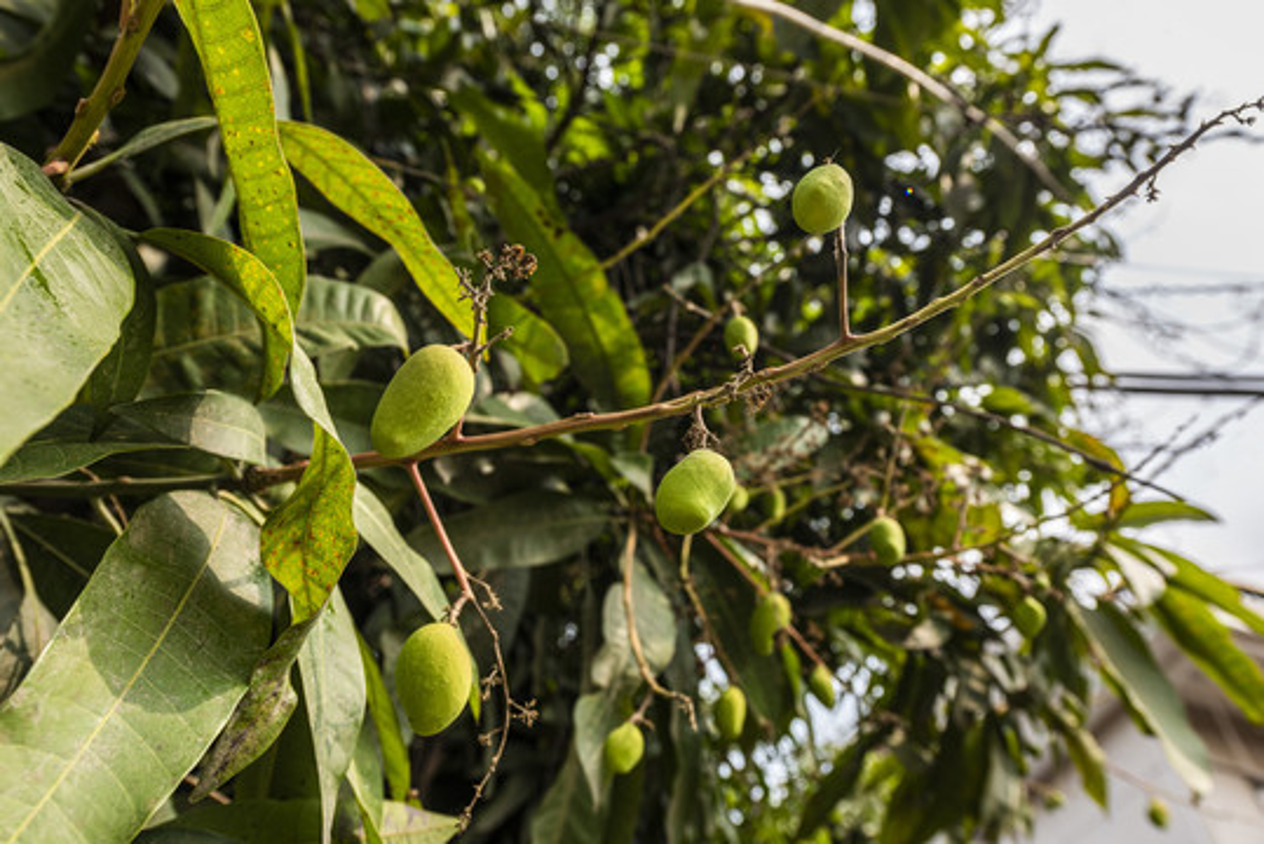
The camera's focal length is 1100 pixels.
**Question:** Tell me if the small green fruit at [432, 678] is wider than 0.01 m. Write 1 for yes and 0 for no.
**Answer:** 1

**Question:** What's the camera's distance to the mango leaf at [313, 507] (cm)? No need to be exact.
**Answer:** Around 33 cm

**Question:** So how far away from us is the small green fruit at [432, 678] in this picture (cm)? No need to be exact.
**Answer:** Around 33 cm

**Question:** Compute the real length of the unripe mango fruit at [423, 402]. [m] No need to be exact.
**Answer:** Around 0.04 m

